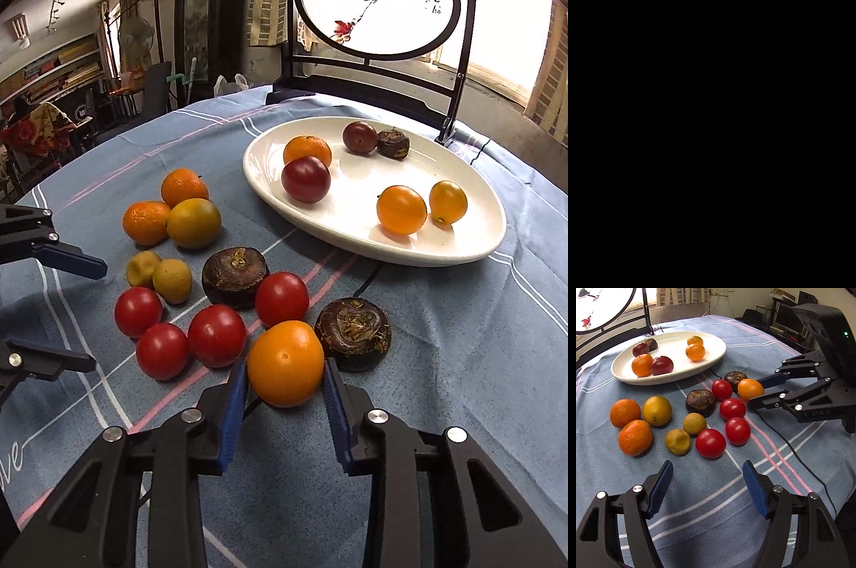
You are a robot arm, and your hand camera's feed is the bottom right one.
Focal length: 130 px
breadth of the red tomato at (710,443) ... 3.0 cm.
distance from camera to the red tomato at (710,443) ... 12.4 cm.
